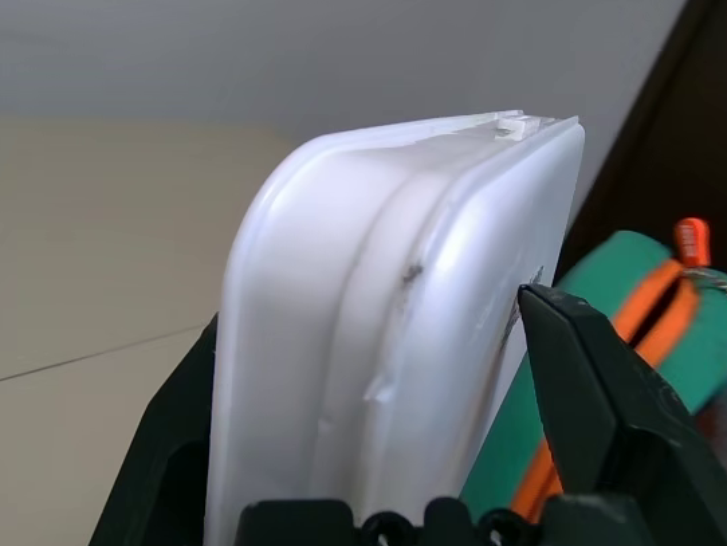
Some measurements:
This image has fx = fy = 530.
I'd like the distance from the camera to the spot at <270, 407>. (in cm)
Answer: 8.0
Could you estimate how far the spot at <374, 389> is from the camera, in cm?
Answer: 7.9
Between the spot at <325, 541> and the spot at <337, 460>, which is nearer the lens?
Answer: spot at <325, 541>
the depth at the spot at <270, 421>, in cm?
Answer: 8.0
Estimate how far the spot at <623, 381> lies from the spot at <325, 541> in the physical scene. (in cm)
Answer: 5.1
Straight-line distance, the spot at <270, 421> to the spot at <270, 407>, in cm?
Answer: 0.2
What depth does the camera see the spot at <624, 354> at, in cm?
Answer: 8.8
